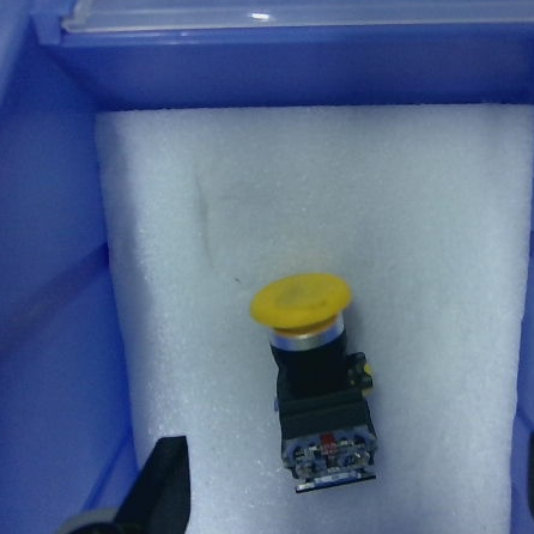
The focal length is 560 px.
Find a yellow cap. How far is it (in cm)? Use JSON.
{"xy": [301, 301], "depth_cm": 20.2}
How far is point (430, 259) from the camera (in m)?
0.23
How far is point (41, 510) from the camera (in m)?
0.17
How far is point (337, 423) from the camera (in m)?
0.21
